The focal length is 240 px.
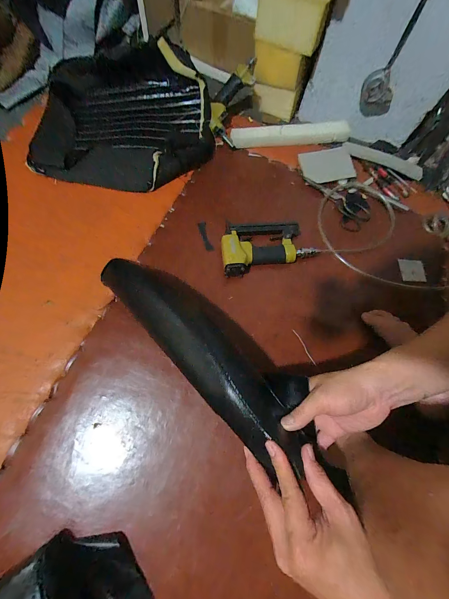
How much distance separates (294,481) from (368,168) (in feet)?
2.620

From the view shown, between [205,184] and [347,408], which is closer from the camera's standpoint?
[347,408]

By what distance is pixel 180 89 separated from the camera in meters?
0.674

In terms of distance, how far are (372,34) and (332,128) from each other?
0.398 m

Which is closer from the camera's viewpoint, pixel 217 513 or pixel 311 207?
pixel 217 513

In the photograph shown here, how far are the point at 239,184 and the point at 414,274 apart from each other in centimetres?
50.4

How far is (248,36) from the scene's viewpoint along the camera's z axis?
2.304 ft

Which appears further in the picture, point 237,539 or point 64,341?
point 64,341

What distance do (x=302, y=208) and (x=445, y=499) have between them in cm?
64.6

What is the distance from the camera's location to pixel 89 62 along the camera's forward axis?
2.343 feet

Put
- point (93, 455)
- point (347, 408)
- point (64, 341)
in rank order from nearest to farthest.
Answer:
point (347, 408)
point (93, 455)
point (64, 341)

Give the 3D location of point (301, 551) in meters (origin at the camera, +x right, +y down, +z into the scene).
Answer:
(0.067, 0.219, 0.205)

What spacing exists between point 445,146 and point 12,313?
4.100 feet

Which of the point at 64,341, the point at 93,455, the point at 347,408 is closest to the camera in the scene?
the point at 347,408

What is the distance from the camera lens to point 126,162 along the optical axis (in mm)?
632

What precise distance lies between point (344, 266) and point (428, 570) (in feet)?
1.779

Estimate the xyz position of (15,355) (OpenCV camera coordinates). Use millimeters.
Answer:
(-411, 110, 473)

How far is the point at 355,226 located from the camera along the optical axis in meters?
0.645

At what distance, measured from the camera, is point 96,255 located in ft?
1.819

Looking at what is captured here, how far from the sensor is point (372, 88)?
2.107ft

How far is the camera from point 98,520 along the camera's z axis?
37.9cm

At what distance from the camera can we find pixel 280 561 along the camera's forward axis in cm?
21.4

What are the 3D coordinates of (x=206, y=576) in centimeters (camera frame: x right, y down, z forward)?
(-2.8, 42.5, 35.8)
